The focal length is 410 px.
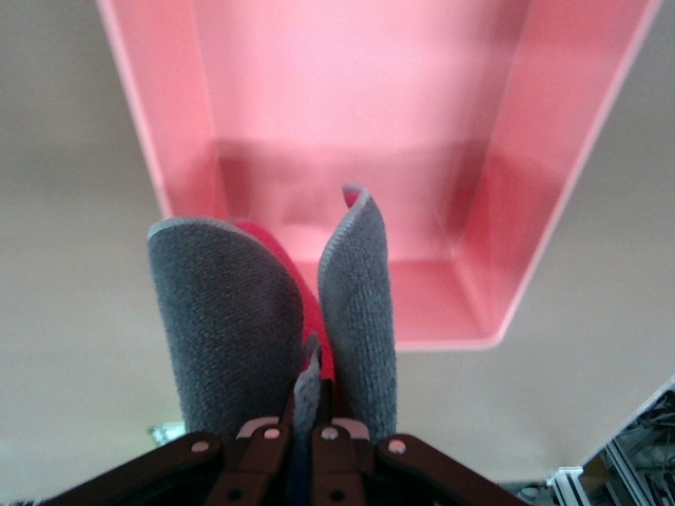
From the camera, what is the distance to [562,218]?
0.39 m

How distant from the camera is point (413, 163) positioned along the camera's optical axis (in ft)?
1.12

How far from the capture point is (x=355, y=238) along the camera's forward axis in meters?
0.15

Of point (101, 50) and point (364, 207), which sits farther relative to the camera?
point (101, 50)

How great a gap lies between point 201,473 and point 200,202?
8.68 inches

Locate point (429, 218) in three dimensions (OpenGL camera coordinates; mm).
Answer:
(83, 33, -379)

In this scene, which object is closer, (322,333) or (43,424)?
(322,333)

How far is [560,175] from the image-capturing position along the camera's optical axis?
243mm

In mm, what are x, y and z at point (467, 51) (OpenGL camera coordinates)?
(89, 143, -284)

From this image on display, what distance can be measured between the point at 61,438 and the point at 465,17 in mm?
754

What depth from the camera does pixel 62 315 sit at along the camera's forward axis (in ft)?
1.43

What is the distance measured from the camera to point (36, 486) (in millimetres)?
725

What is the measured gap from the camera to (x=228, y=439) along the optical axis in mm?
158

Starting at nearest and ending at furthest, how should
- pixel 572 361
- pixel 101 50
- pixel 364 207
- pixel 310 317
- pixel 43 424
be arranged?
pixel 364 207, pixel 310 317, pixel 101 50, pixel 572 361, pixel 43 424

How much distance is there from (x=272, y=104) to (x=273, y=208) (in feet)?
0.30

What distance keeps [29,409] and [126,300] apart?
0.946 ft

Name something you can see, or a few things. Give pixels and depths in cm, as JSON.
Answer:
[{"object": "folded grey cloth", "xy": [228, 317], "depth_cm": 16.3}]

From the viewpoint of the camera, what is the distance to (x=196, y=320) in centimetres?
16.2
